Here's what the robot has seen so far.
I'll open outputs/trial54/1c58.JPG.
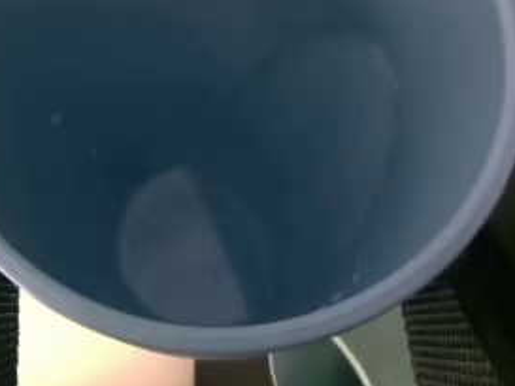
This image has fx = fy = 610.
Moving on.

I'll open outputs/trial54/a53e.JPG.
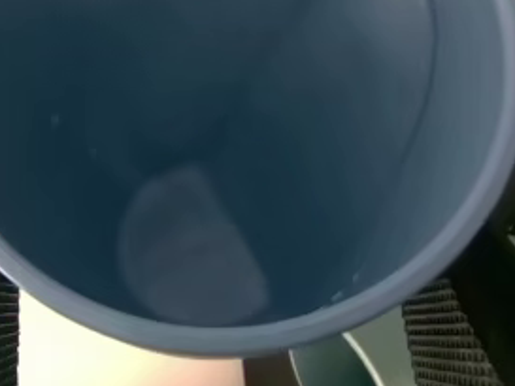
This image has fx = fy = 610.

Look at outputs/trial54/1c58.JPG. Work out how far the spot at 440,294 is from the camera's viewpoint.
The spot at 440,294 is at a depth of 9.9 centimetres.
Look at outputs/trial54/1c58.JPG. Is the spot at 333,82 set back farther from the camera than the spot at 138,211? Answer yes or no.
No
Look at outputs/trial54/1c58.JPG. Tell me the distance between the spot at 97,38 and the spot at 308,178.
The spot at 97,38 and the spot at 308,178 sit about 5.4 centimetres from each other.
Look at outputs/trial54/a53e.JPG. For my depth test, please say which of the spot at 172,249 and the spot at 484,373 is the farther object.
Of the two, the spot at 172,249 and the spot at 484,373, the farther is the spot at 172,249.
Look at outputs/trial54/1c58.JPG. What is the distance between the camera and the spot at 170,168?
The spot at 170,168 sits 15.3 centimetres from the camera.
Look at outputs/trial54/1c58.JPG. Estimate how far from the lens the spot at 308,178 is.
The camera sees the spot at 308,178 at a depth of 13.6 centimetres.
